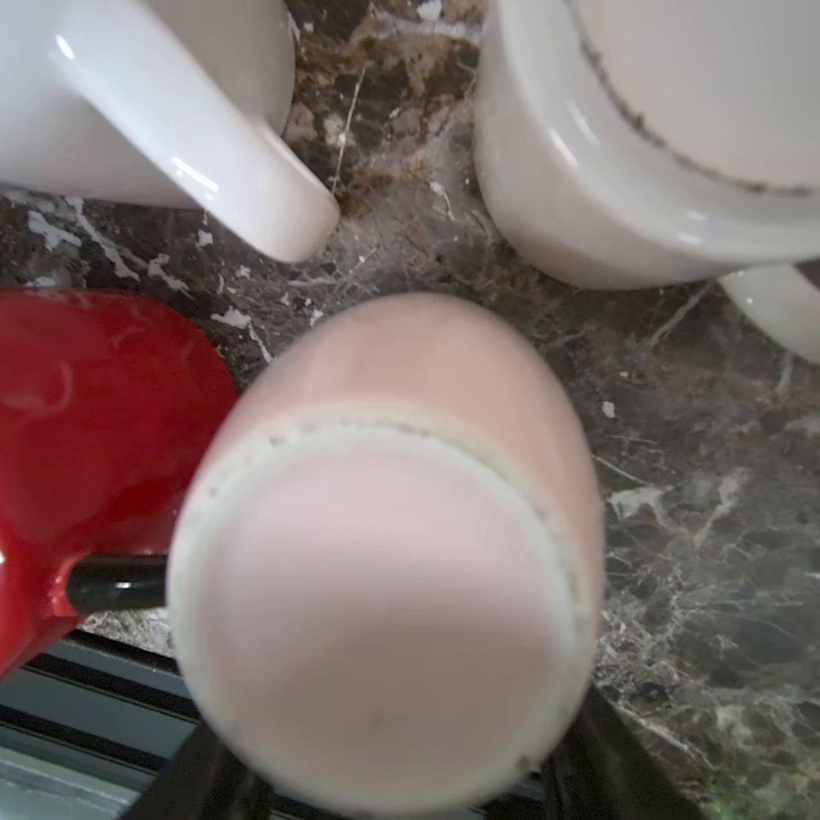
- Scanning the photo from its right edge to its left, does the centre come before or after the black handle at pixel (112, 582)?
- Before.
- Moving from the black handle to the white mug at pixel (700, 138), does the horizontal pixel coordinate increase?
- Yes.
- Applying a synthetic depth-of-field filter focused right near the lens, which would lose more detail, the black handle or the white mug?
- The black handle.
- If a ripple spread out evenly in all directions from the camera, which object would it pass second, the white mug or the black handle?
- The black handle.
